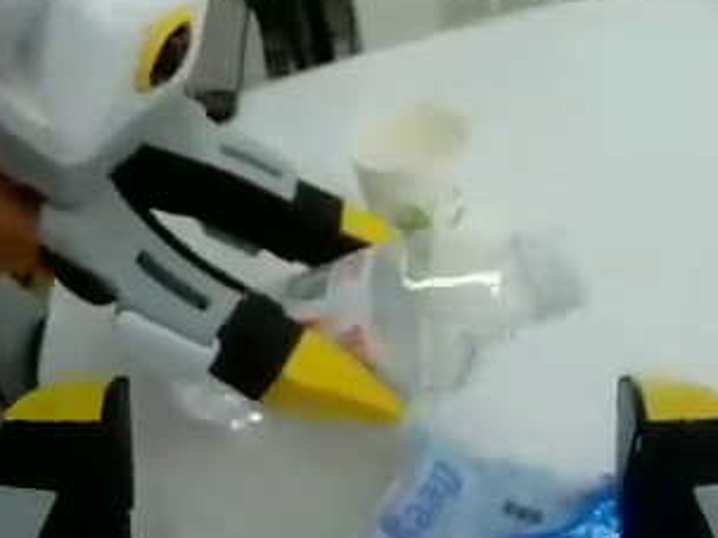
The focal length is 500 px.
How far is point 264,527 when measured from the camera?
0.206 meters

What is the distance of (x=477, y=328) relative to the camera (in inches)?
6.02

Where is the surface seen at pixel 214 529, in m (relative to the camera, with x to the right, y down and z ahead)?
(-0.066, 0.126, 0.207)

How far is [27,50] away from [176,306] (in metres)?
0.080

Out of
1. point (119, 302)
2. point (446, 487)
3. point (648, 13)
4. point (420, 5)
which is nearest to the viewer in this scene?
point (119, 302)

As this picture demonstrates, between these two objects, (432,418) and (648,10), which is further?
(648,10)

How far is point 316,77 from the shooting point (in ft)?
1.883

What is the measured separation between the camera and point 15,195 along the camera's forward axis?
4.95 inches

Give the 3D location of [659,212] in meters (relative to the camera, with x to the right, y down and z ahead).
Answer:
(0.203, -0.029, 0.295)

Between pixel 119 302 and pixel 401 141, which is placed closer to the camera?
pixel 119 302

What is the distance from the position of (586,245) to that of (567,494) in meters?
0.164

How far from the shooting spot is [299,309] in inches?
6.78

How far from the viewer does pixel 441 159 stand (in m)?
0.257

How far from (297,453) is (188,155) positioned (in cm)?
14.8

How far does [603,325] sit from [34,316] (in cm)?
39.0

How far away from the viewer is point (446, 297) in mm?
158

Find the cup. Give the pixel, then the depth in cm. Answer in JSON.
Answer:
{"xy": [411, 164], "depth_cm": 26.3}

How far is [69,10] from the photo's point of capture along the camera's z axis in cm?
9.4
